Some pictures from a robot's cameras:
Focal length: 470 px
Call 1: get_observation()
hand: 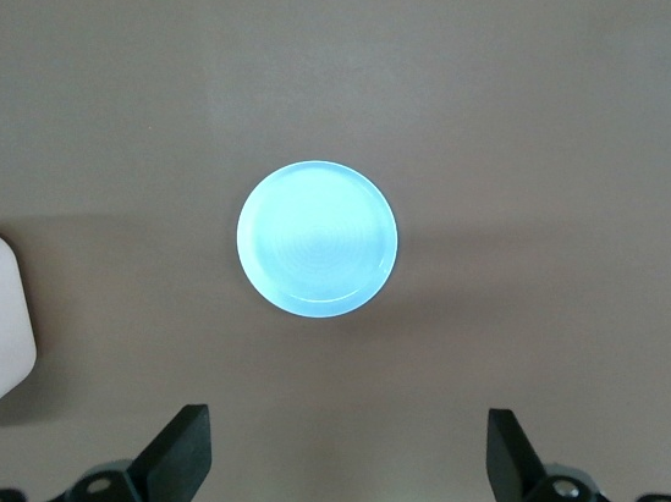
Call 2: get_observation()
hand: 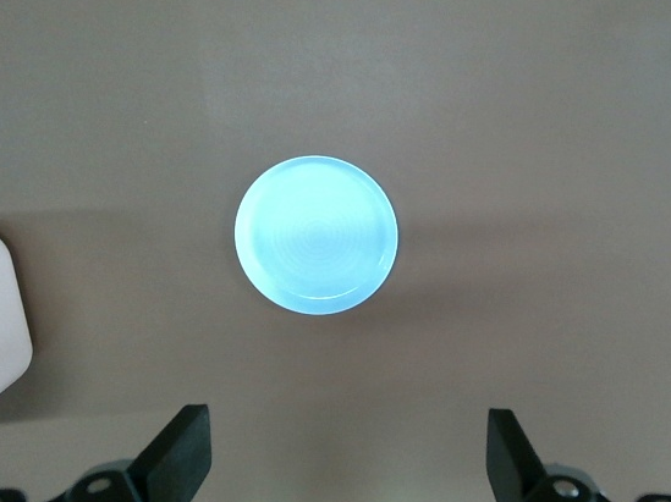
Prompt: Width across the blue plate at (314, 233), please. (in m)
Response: ~0.186 m

